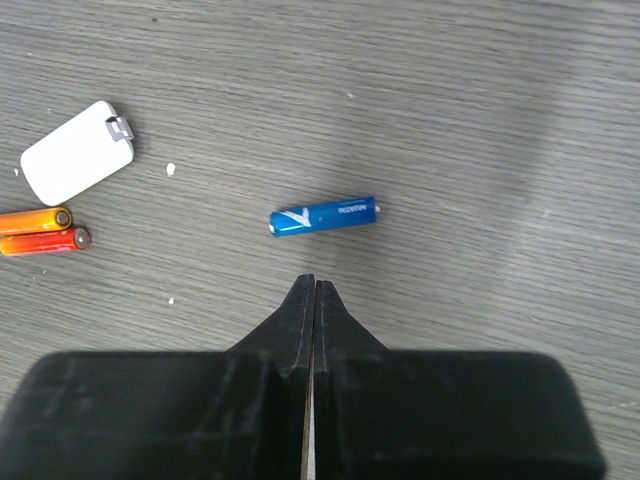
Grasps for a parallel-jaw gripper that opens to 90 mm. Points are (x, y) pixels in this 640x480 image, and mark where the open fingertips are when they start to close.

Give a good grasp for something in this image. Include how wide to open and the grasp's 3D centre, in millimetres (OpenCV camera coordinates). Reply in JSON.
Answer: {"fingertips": [[317, 173], [332, 255]], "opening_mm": 33, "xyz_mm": [1, -10, 157]}

